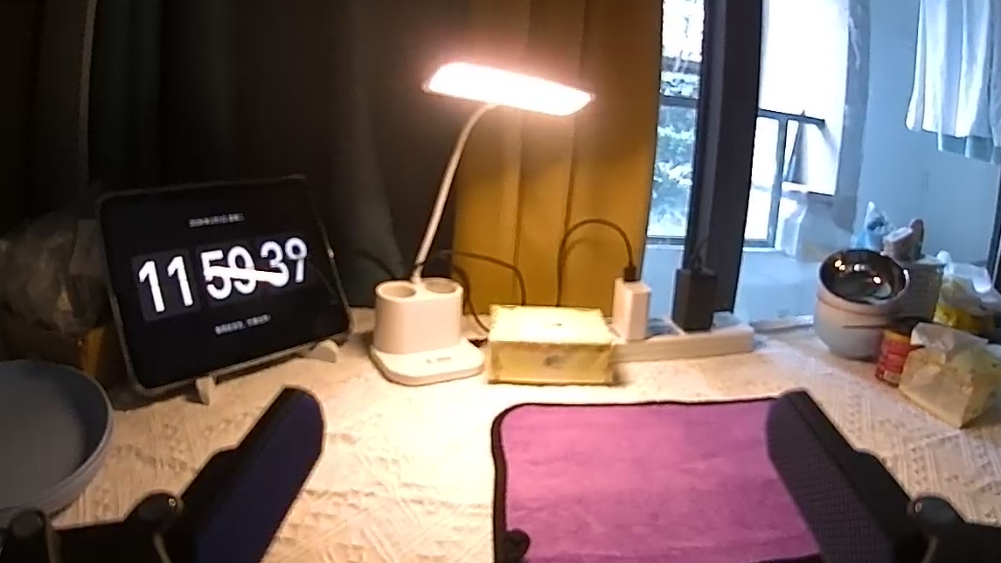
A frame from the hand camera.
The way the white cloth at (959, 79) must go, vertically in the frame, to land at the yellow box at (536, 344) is down.
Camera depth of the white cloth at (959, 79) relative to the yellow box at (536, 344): farther.
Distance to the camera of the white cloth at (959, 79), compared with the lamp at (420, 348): farther.
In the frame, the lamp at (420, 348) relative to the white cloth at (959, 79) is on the left.
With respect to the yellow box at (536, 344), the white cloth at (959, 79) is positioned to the right in the frame.
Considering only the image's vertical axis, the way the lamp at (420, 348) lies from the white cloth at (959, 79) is down.
